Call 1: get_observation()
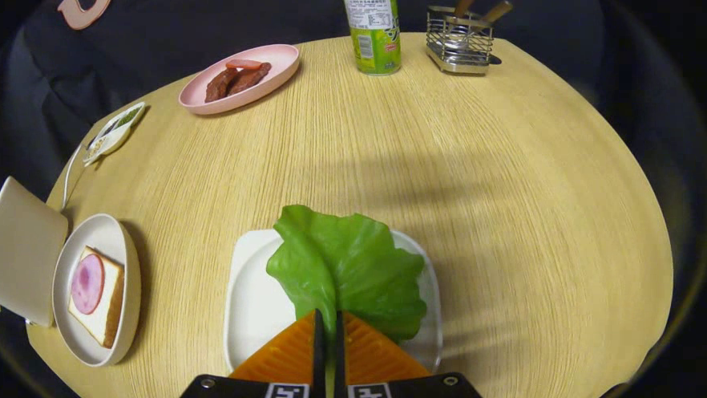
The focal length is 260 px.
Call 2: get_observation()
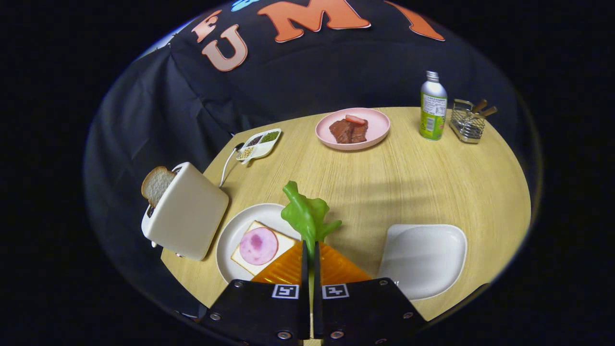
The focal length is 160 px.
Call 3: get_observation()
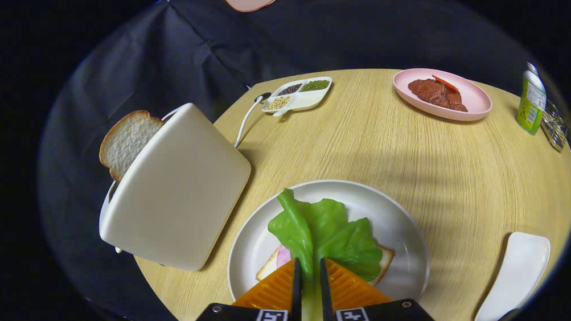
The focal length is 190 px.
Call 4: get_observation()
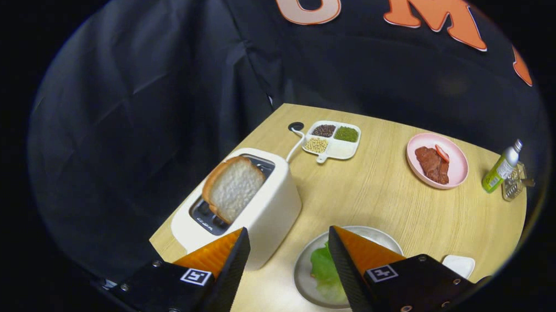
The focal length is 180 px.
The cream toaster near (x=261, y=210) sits 0.230 metres from the camera.
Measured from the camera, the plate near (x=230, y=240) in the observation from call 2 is 0.268 metres away.
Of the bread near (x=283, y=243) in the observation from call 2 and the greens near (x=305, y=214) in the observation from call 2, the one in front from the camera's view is the greens.
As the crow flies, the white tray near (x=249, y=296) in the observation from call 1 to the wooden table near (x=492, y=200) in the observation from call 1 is 0.204 metres.
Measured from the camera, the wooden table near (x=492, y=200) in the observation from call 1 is 0.192 metres away.
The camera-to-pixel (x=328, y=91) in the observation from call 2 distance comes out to 0.540 metres.
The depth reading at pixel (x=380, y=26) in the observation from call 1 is 0.241 metres.
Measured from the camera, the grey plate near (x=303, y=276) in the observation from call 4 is 0.254 metres away.
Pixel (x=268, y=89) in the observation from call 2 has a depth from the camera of 0.611 metres.
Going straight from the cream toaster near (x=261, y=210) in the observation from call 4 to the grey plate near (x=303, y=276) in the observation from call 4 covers 0.180 metres.
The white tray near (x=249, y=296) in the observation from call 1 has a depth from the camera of 0.166 metres.
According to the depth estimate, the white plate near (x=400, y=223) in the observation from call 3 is 0.139 metres from the camera.
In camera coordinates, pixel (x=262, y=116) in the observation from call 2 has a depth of 0.790 metres.
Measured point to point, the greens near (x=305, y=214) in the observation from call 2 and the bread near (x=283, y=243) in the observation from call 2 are 0.120 metres apart.
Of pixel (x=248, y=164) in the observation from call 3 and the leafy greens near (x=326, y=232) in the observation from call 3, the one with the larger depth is pixel (x=248, y=164) in the observation from call 3.
